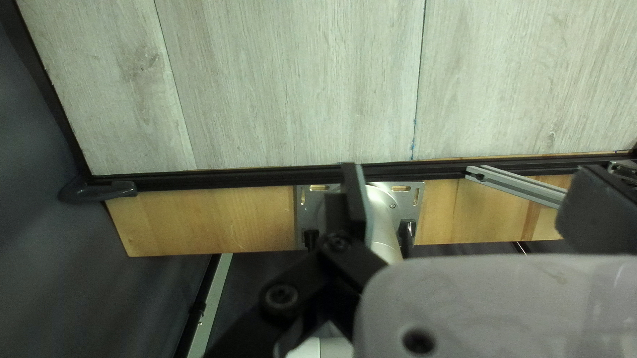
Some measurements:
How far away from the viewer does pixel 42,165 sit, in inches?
I'd estimate 18.7 in.

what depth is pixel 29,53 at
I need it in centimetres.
Roughly 44.8 cm from the viewpoint.

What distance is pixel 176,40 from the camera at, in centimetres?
Approximately 42.8 cm.

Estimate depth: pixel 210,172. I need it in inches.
About 20.3 in.

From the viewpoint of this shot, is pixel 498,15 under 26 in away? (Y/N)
Y

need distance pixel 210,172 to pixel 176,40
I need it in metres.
I get 0.179 m.

